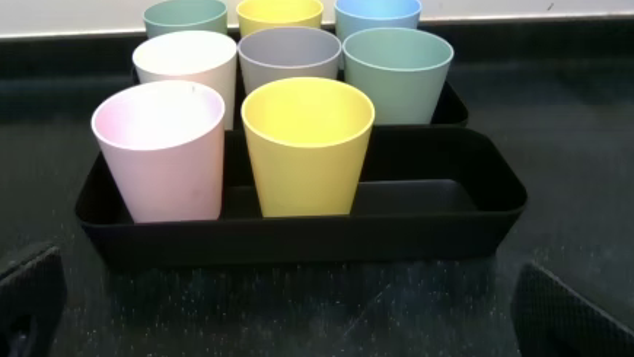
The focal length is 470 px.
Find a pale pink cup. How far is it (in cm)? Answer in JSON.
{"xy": [159, 133], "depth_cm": 30.8}
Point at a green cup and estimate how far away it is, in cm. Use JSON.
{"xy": [398, 70], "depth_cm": 33.8}
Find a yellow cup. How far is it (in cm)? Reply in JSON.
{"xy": [308, 114], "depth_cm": 30.8}
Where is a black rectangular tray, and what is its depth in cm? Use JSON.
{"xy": [440, 197], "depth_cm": 33.0}
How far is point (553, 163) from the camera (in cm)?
35.5
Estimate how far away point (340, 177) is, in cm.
25.4
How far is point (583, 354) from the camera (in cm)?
7.6
